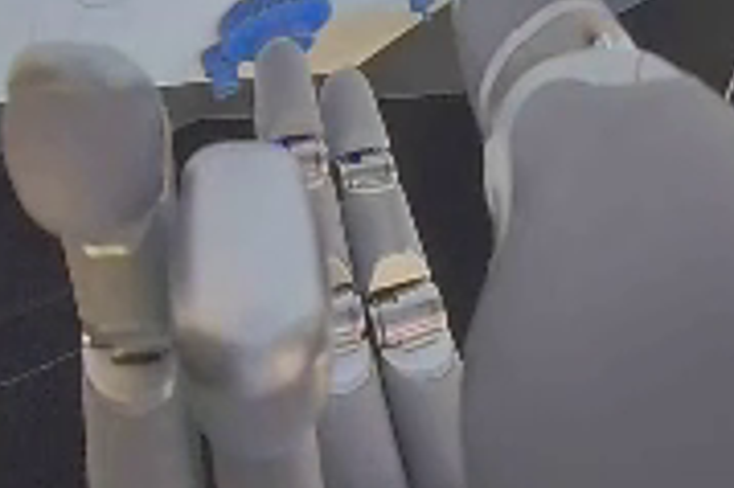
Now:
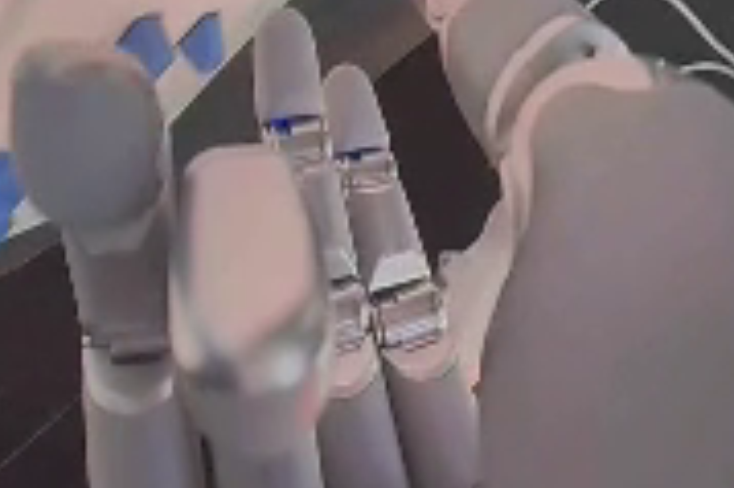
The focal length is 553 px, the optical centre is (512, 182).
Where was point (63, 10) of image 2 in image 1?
out of view
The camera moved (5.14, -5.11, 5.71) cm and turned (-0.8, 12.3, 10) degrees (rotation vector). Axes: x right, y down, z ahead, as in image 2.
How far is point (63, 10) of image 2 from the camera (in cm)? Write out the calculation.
Same point in image 1: out of view, so can't triangulate
Estimated depth ≈ 14.1 cm
